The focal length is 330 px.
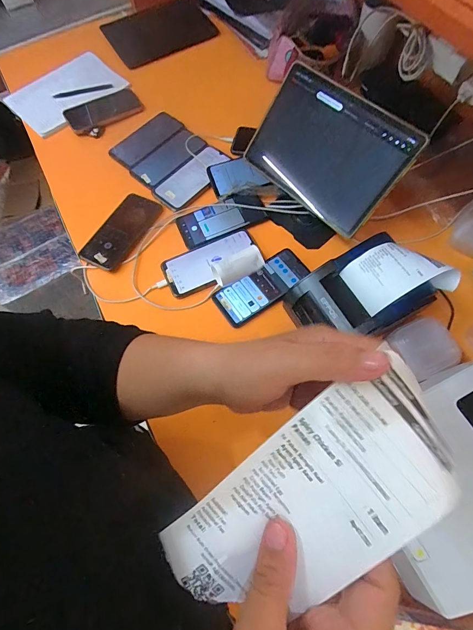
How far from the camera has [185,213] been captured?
648 millimetres

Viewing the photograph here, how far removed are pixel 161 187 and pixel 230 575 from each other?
660mm

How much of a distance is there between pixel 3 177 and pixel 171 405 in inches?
70.99

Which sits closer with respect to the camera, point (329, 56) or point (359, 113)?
point (359, 113)

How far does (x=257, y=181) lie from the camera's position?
0.63 m

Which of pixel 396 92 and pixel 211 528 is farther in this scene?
pixel 396 92

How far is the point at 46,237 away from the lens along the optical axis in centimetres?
126.7

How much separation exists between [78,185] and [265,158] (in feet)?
1.45

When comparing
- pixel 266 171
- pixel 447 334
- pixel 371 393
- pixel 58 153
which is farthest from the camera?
pixel 58 153

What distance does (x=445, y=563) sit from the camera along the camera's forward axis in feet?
1.00

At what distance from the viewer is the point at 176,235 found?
0.65 m

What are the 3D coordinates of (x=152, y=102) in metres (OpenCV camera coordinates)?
(-0.254, -0.642, 1.009)

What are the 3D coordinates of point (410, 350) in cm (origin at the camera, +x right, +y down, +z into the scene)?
(24.6, 5.0, 47.8)

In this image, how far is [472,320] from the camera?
54.7 centimetres

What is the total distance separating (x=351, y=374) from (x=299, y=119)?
51.9cm

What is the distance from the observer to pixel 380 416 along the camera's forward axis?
0.585 feet

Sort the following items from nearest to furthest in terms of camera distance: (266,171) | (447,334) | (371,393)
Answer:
(371,393), (447,334), (266,171)

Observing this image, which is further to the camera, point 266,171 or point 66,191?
point 66,191

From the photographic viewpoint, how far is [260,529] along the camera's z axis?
187 millimetres

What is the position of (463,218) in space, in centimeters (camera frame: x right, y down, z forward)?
(36.2, -15.5, 54.4)

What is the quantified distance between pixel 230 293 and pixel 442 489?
0.44 metres

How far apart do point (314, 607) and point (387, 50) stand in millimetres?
911

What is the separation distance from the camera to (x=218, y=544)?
18.6 cm
